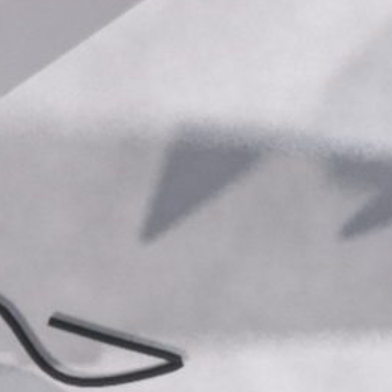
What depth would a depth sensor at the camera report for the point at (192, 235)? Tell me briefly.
From the lens, the point at (192, 235) is about 23 cm away.

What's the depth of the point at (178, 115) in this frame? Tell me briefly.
The point at (178, 115) has a depth from the camera of 23 cm.

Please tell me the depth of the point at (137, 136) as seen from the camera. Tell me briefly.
The camera sees the point at (137, 136) at a depth of 23 cm.

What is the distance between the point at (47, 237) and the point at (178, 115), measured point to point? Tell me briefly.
distance from the point at (47, 237) to the point at (178, 115) is roughly 8 cm

